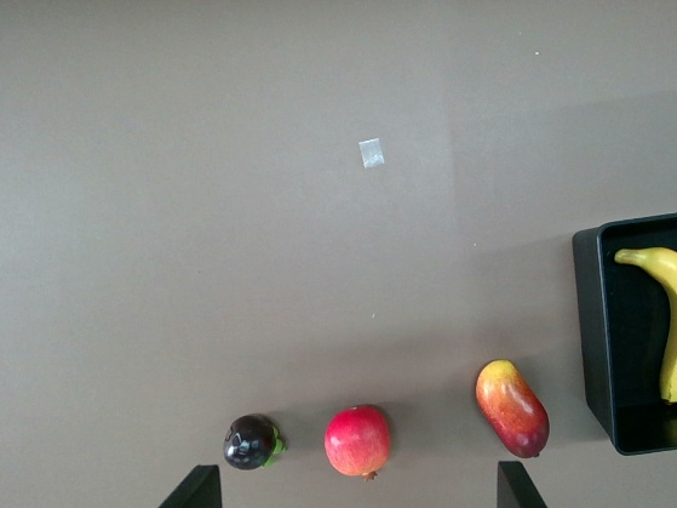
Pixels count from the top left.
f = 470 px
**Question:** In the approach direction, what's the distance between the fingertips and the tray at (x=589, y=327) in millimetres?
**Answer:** 362

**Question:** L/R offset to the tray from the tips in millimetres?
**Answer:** right 232

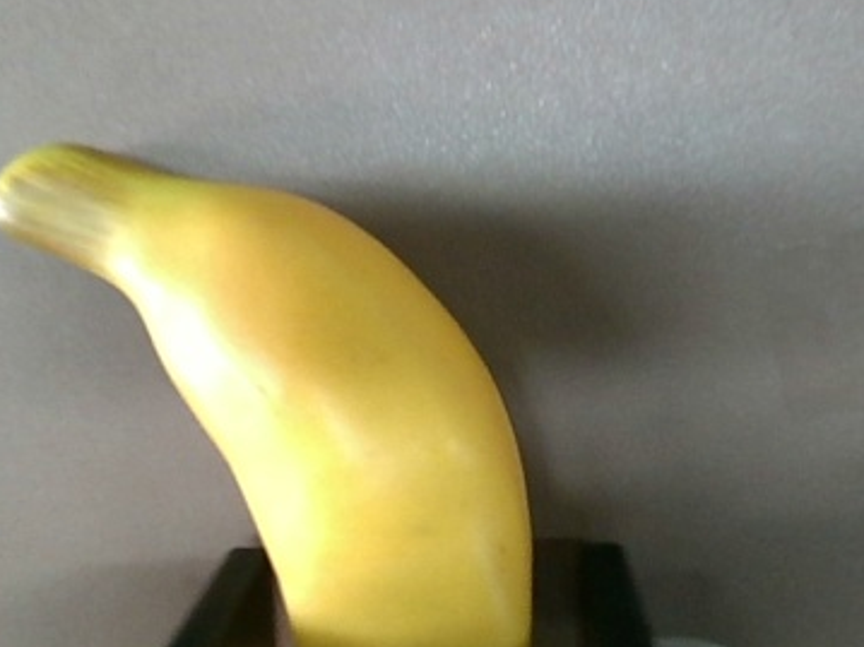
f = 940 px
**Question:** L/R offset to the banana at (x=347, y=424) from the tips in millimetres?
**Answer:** left 8

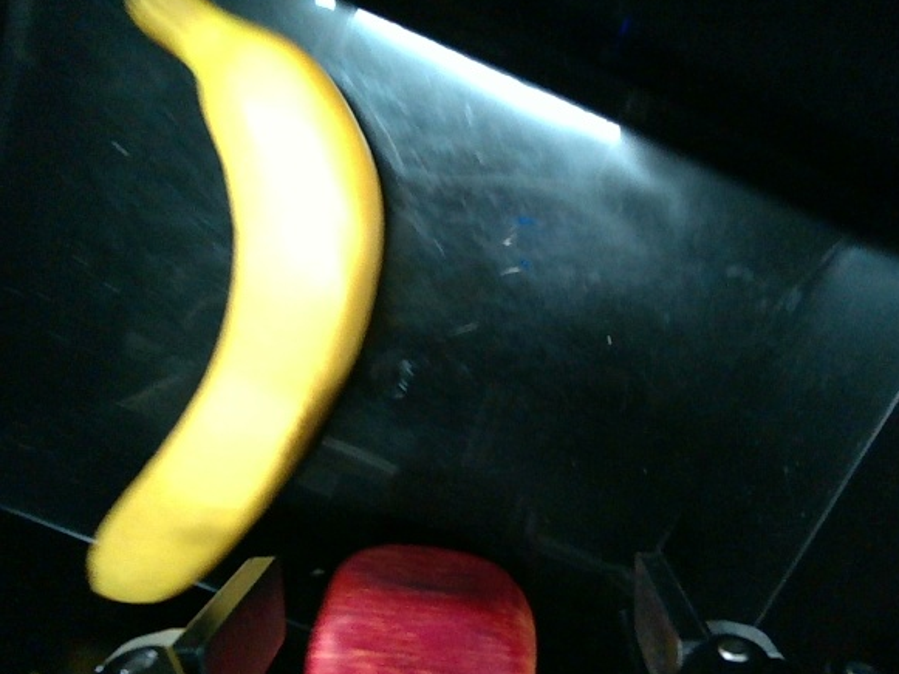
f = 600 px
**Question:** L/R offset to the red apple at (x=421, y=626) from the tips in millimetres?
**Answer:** left 12

